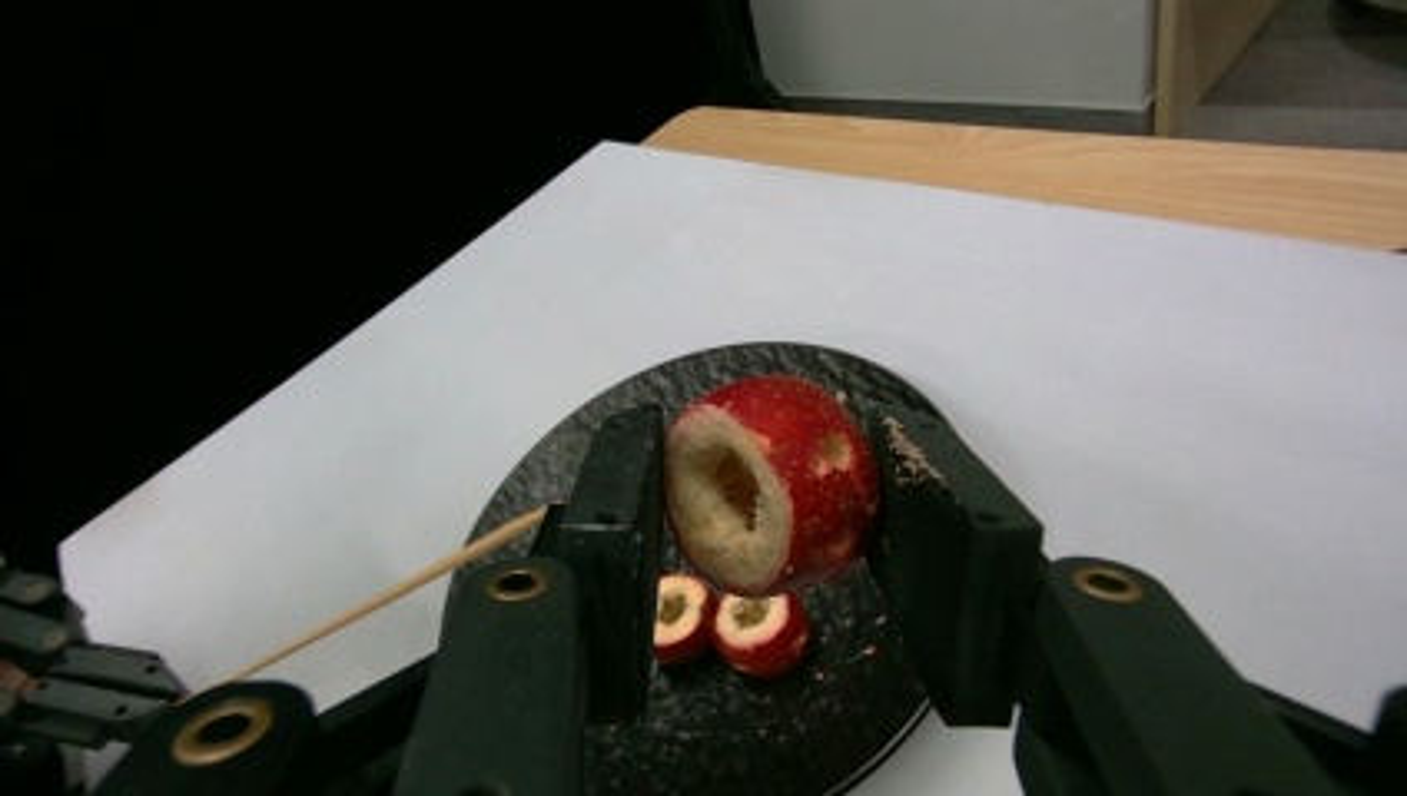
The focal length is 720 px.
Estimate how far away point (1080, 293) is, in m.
0.31
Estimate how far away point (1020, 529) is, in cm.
6.8
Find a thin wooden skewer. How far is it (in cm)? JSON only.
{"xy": [330, 628], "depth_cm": 33.0}
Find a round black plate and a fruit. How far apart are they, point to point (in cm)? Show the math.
Round black plate: at (735, 737), depth ~ 21.9 cm
Fruit: at (768, 459), depth ~ 8.4 cm
Difference in the image plane ~ 9.7 cm
Depth difference = 21.9 - 8.4 = 13.5 cm
Distance = sqrt(difference in the image plane**2 + depth difference**2) = sqrt(9.7**2 + 13.5**2) = 16.6 cm
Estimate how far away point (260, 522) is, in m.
0.42
